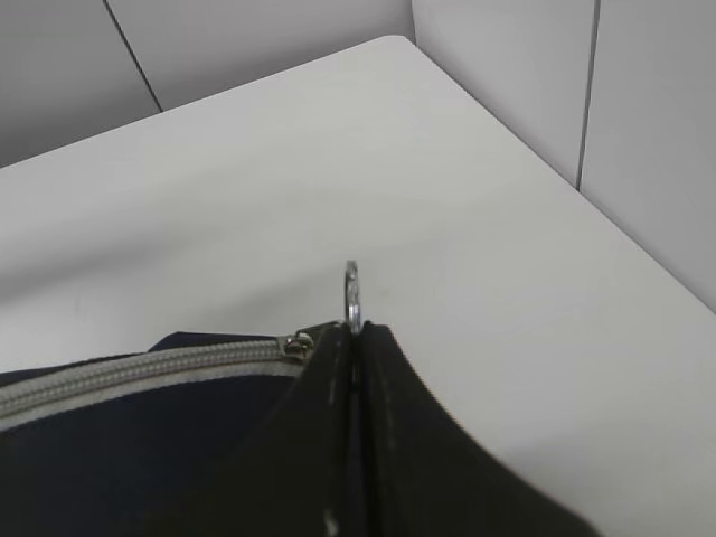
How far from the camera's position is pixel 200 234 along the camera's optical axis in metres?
0.548

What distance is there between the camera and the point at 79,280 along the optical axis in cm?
53.4

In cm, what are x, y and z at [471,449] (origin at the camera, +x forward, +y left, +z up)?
(7.3, -1.5, -2.7)

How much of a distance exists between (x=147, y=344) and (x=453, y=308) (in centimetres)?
25.1

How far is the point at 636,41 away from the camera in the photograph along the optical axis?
364 millimetres

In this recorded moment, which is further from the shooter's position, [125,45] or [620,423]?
[125,45]

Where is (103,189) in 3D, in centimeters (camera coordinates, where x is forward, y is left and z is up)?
(65.1, 30.3, 6.8)

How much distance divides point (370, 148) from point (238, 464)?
0.544m

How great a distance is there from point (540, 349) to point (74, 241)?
48.2 cm

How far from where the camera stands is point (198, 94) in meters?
0.799

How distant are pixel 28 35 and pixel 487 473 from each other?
0.802 meters

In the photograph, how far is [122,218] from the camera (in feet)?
1.958

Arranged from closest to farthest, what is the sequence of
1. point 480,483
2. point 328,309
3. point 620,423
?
1. point 480,483
2. point 620,423
3. point 328,309

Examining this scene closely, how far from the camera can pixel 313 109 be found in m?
0.685

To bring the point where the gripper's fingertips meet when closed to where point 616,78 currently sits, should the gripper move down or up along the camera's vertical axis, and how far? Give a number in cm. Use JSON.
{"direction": "up", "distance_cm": 14.6}

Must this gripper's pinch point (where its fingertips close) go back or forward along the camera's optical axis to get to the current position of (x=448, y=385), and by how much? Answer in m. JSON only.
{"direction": "forward", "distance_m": 0.247}

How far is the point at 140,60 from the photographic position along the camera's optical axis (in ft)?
2.447

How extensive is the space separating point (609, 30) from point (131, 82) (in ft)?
2.027

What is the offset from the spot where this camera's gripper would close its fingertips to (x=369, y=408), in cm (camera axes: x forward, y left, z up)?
(-3.4, -0.3, 0.0)

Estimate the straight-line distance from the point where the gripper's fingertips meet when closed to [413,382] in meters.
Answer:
0.031

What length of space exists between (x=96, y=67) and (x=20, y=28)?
0.303ft

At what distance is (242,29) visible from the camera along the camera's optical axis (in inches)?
29.92

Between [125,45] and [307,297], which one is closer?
[307,297]

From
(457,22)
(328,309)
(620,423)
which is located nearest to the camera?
(620,423)

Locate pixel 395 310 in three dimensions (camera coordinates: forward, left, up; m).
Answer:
(0.424, -0.027, -0.049)

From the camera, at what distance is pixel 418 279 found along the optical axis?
17.42 inches

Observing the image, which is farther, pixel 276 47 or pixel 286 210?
pixel 276 47
